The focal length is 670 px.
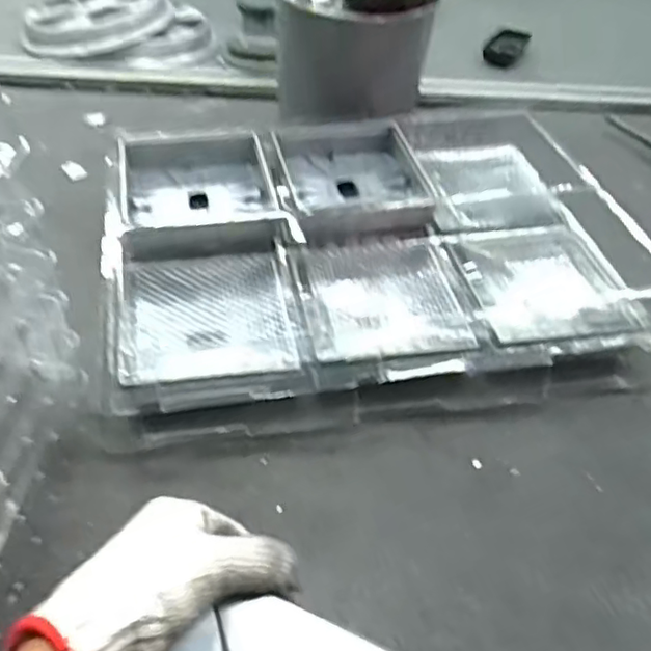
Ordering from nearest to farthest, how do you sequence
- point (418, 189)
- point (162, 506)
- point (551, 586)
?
point (162, 506) < point (551, 586) < point (418, 189)

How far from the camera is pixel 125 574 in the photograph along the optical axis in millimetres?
340

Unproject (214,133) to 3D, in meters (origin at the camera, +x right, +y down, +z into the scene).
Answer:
(-0.112, -0.194, 0.681)

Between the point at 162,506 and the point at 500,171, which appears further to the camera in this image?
the point at 500,171

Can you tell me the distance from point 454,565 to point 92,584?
237 millimetres

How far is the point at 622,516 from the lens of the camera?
49.4 cm

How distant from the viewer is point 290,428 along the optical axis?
1.711ft

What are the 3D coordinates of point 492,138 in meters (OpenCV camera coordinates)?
(0.208, -0.232, 0.837)

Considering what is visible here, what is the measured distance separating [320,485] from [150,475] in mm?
123

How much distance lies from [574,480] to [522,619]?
123 millimetres

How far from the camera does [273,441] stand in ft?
1.66

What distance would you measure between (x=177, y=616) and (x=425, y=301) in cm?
34.8

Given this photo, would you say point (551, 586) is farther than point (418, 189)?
No

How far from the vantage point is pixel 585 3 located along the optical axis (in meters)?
1.26

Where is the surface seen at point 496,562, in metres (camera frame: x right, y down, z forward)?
(0.116, 0.160, 0.455)

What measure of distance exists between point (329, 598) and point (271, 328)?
0.21 m

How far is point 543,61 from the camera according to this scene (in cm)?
136.9

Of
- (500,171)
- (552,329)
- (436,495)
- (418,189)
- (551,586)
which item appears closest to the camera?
(551,586)

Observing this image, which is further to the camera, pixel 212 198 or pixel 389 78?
pixel 389 78

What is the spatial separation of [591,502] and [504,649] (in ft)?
0.45

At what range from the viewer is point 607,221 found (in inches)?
25.23

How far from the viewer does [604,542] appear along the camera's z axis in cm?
47.6

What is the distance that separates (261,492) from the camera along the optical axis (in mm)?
477
